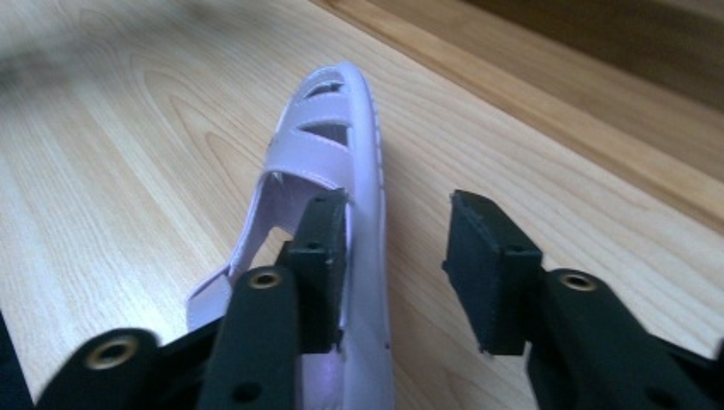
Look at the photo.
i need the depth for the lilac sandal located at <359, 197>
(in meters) 0.105 meters
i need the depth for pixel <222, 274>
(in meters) 0.164 meters
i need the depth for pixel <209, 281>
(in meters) 0.165 meters
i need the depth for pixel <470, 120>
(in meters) 0.222 meters
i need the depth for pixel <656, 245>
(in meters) 0.172 meters
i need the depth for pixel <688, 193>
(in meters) 0.175 meters
